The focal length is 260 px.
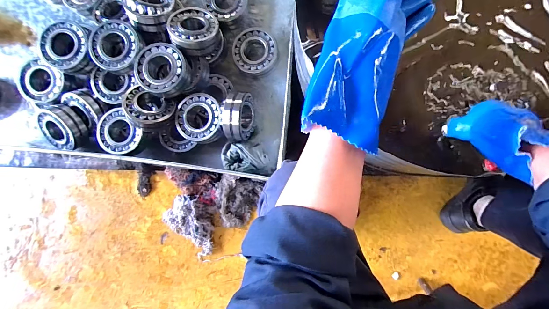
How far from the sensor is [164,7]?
1.936 feet

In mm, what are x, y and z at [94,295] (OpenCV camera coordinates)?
(-623, 488, 908)

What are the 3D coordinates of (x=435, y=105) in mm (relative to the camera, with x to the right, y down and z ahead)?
(292, -89, 477)

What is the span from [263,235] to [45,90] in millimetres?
649

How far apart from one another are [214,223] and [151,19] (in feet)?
1.855

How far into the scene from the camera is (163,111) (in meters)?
0.607

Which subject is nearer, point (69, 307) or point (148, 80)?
point (148, 80)

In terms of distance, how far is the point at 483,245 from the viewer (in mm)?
760

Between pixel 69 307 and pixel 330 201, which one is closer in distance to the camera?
pixel 330 201

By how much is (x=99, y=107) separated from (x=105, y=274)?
59.7 cm

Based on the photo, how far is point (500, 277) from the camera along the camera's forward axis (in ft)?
2.478

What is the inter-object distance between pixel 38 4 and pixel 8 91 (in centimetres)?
24.4

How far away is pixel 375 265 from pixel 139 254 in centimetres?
74.7

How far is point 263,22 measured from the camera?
27.04 inches

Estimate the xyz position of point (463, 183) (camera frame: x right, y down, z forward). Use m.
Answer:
(0.563, 0.087, 0.782)

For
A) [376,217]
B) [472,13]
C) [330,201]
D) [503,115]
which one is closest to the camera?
[330,201]

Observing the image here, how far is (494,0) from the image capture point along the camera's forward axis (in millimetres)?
475

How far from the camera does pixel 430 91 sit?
1.561 feet

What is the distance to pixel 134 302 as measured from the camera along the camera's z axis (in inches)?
33.97

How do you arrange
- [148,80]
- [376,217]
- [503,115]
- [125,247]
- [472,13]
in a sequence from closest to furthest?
[503,115]
[472,13]
[148,80]
[376,217]
[125,247]

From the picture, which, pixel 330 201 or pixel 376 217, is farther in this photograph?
pixel 376 217

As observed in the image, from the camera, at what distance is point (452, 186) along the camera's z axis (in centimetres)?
79.0

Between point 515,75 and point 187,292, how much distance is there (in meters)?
0.979
